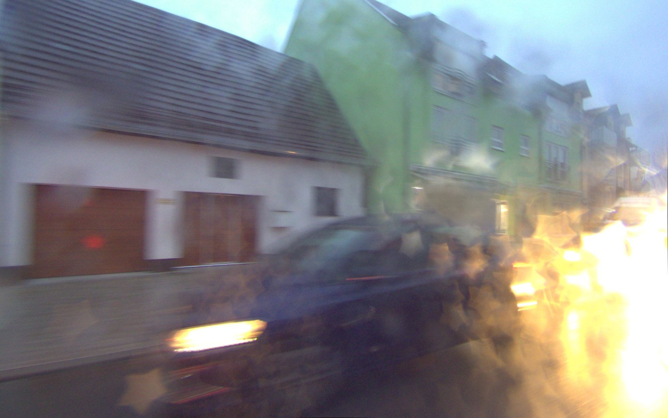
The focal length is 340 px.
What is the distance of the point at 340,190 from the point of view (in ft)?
41.9

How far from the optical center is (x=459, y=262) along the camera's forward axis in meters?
3.71

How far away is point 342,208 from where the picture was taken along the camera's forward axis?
1280 centimetres

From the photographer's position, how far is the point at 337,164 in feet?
41.6

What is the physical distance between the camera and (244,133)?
10493 mm

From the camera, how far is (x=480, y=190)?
16.0 meters

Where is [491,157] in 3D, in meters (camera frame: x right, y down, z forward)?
(7.44, -2.47, 16.46)

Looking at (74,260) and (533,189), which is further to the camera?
(533,189)

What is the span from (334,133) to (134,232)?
25.5ft

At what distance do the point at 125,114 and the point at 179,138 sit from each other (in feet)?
4.37

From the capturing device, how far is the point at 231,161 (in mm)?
10324

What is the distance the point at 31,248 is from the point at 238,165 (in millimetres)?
5222

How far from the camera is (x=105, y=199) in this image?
28.3 feet

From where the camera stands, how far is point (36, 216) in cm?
784

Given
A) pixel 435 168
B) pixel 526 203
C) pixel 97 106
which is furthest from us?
pixel 526 203

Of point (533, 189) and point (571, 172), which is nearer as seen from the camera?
point (533, 189)

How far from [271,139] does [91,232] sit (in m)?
5.45

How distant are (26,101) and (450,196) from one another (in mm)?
13798

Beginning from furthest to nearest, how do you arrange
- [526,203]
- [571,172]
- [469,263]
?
[571,172], [526,203], [469,263]

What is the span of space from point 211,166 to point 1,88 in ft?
15.0

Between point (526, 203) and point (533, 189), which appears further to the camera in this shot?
point (526, 203)

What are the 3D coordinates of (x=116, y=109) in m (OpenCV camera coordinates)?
(-5.46, -2.42, 8.50)

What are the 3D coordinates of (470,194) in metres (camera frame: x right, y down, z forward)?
(6.07, -0.73, 15.52)
